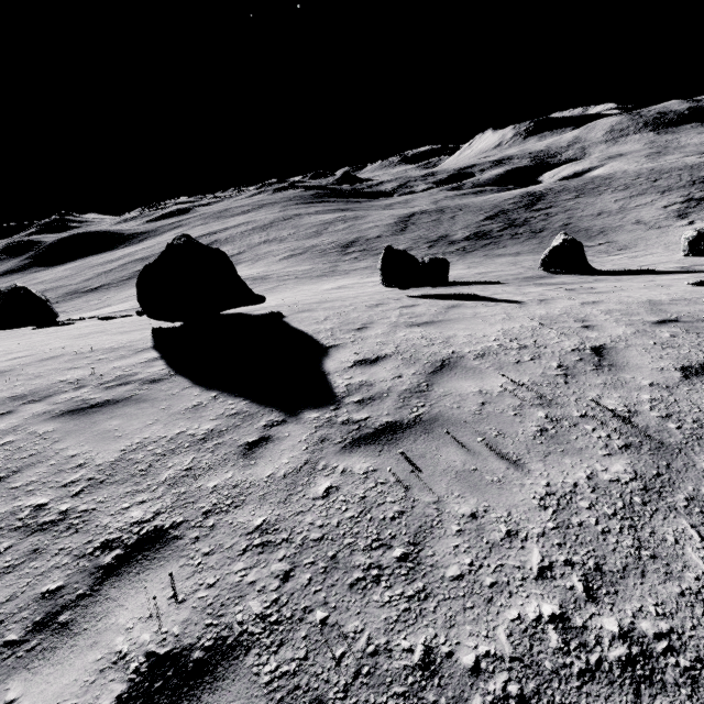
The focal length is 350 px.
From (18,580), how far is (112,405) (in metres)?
2.74

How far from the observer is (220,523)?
9.09ft

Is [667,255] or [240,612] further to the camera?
[667,255]

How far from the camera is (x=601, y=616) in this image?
1944 mm

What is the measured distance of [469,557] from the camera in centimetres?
232

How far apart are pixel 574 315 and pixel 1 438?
932 centimetres

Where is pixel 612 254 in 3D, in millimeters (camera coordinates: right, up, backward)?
(20855, 7804, -28219)

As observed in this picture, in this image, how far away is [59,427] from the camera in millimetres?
4445

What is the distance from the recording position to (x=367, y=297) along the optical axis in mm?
13016

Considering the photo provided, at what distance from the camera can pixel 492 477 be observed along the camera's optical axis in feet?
9.66

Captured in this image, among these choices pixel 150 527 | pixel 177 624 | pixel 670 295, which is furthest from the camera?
pixel 670 295

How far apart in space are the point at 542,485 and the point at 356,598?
171 centimetres

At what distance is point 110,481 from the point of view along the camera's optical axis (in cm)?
339

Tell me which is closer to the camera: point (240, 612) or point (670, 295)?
point (240, 612)

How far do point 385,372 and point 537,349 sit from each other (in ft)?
7.54

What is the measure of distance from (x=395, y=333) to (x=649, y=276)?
14281 millimetres

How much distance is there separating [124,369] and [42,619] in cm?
487

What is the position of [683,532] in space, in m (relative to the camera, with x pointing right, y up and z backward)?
(2.22, -1.21, -2.36)

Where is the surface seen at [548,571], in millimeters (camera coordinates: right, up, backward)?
(1225, -1369, -2195)

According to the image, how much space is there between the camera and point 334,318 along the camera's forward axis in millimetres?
8586

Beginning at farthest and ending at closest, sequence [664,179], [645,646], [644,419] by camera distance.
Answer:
[664,179] > [644,419] > [645,646]

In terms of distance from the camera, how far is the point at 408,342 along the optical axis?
614cm

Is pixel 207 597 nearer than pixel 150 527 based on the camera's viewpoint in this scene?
Yes
